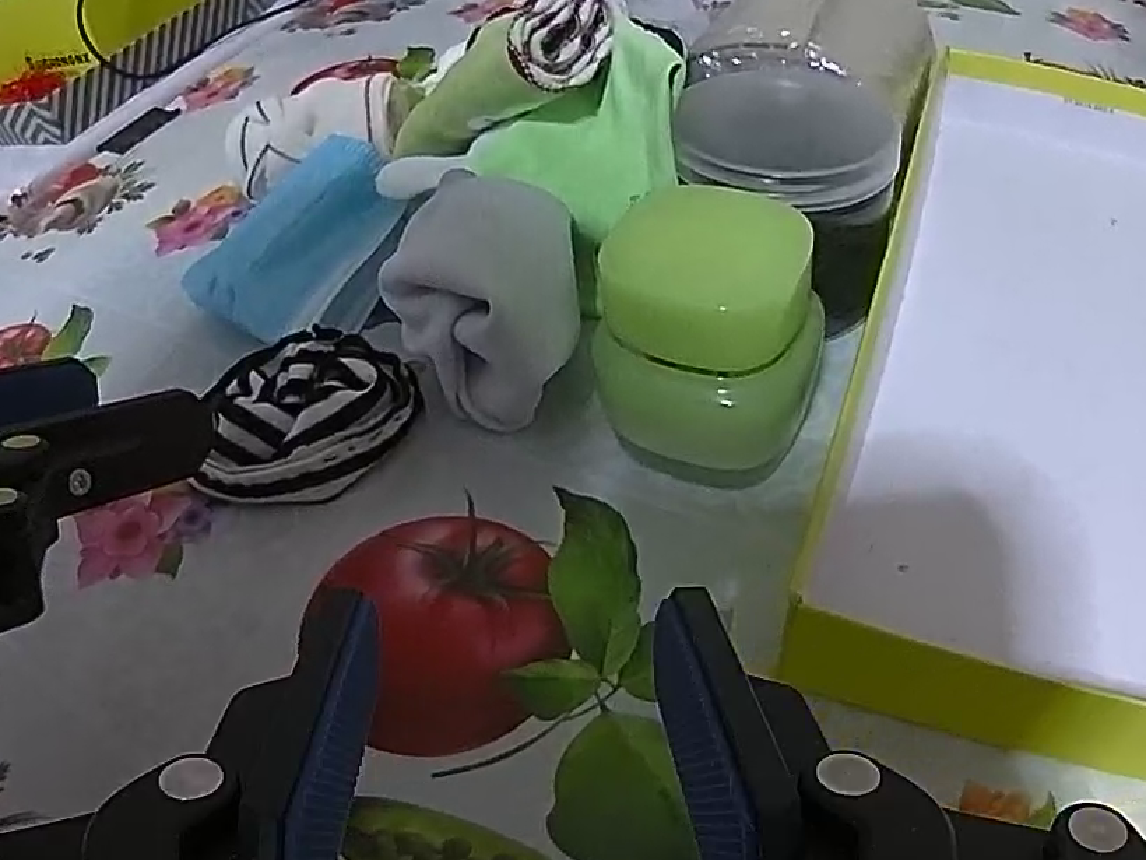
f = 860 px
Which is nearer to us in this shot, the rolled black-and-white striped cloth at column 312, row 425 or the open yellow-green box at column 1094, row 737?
the open yellow-green box

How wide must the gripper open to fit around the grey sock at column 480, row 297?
5.5 cm

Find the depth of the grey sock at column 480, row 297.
21.2 cm

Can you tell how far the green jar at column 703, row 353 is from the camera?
18.6 cm

